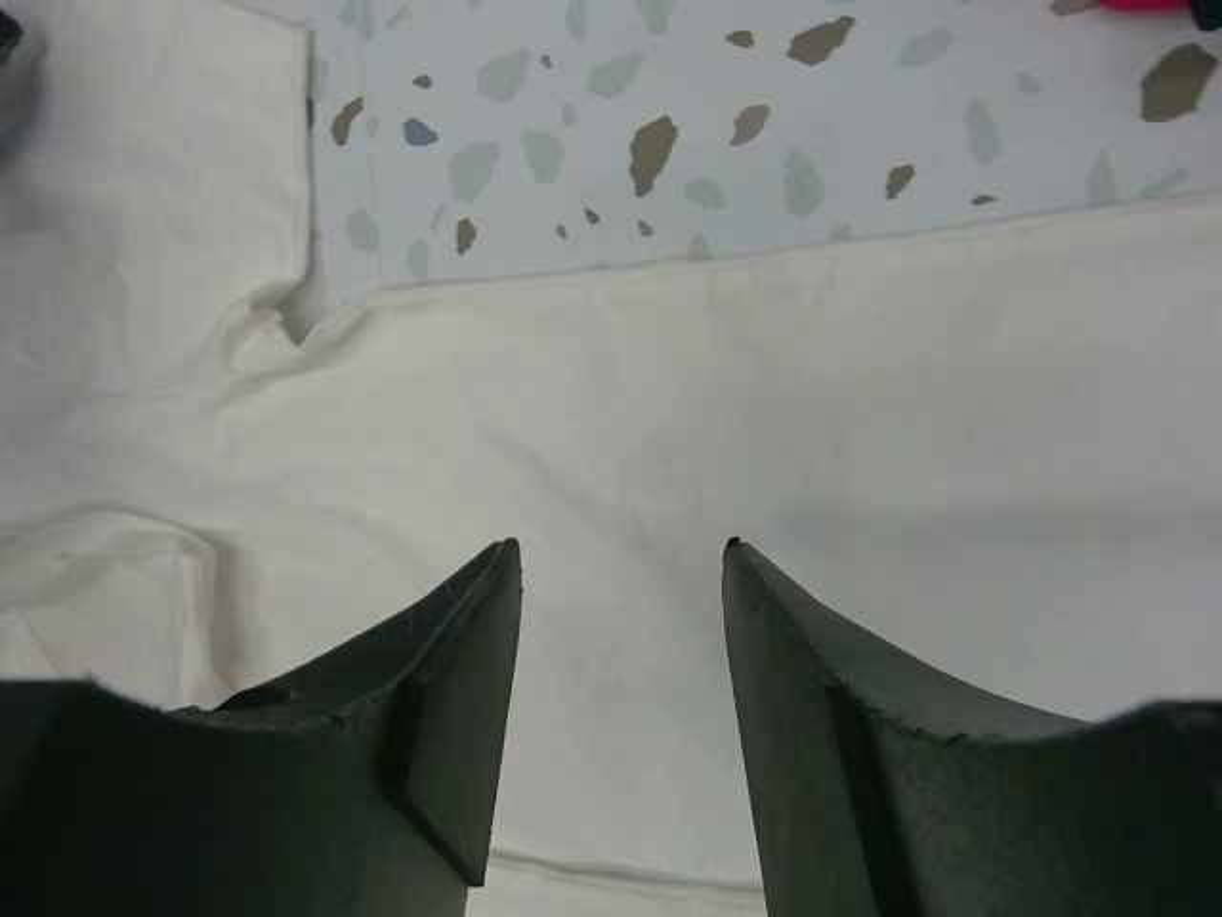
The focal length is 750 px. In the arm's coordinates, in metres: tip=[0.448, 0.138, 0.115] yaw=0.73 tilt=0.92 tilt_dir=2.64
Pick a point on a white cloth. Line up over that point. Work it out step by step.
White cloth: pixel (961, 428)
Spot straight below the gripper: (743, 520)
Gap right in the image ≈ 0.063 m
Gap up in the image ≈ 0.028 m
Image right, in the arm's axes = (cos(yaw), sin(yaw)) = (cos(0.73), sin(0.73)) = (0.745, 0.667)
Image up, in the arm's axes = (-sin(yaw), cos(yaw)) = (-0.667, 0.745)
Move = gap right × image right + gap up × image up = 0.063 × (0.745, 0.667) + 0.028 × (-0.667, 0.745) = (0.028, 0.063) m
Goal = tip + move = (0.448, 0.138) + (0.028, 0.063) = (0.476, 0.201) m
Length of the move = √(0.028² + 0.063²) = 0.069 m
Lined up already (within 0.02 m)? 0.069 ≥ 0.02, so no
